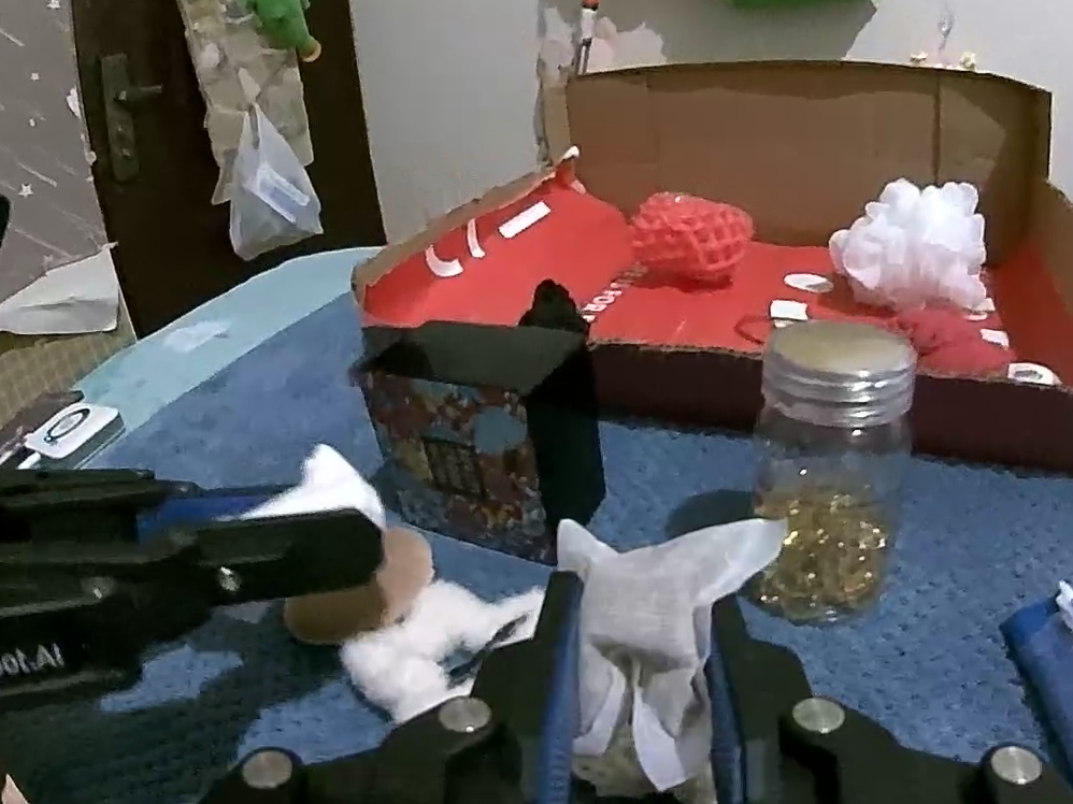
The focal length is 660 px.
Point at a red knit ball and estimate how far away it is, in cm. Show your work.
Position in the image: (685, 239)
Edge pixels: (631, 227), (747, 250)
Apparent span = sqrt((747 - 631)^2 + (250 - 227)^2) = 118 px
Real span ≈ 7.2 cm
Depth = focal length * real span / apparent span = 660 * 7.2 / 118 = 40.3 cm
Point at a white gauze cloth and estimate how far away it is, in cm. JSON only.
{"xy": [917, 243], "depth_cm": 32.3}
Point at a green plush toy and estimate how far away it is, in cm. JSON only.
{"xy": [279, 1], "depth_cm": 105.7}
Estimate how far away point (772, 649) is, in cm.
9.4
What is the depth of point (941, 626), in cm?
17.1
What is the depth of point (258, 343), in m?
0.437
